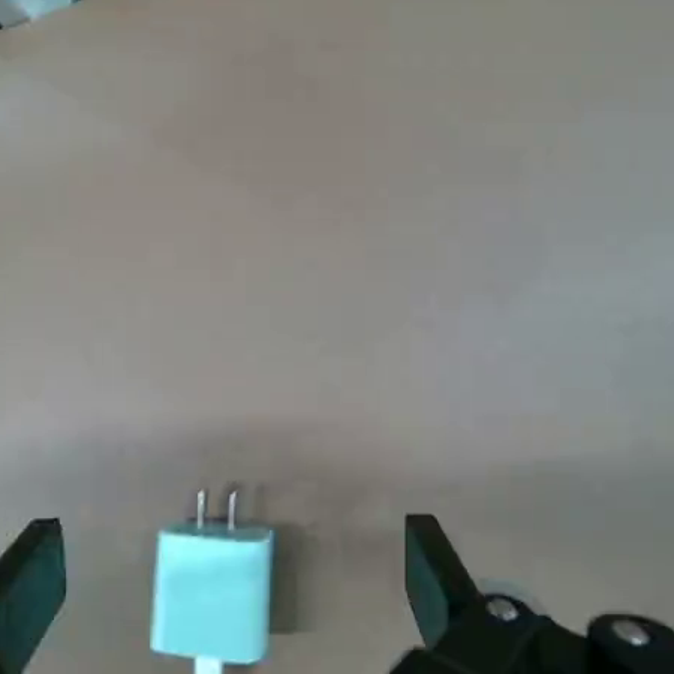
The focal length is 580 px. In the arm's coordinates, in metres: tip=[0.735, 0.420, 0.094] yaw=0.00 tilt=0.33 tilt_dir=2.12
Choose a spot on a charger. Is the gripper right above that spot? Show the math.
Charger: pixel (214, 562)
Going straight down, the gripper lands at: (287, 484)
Gap right in the picture ~ -0.024 m
Gap up in the picture ~ -0.026 m
Picture right, in the arm's axes = (cos(yaw), sin(yaw)) = (cos(0.00), sin(0.00)) = (1.000, 0.000)
Picture up, in the arm's axes = (-sin(yaw), cos(yaw)) = (0.000, 1.000)
Move = gap right * picture right + gap up * picture up = -0.024 * (1.000, 0.000) + (-0.026) * (0.000, 1.000) = (-0.024, -0.026) m
Goal = tip + move = (0.735, 0.420) + (-0.024, -0.026) = (0.711, 0.394) m
Distance to move = sqrt((-0.024)**2 + (-0.026)**2) = 0.035 m
Lined up (within 0.02 m)? 0.035 >= 0.02, so no
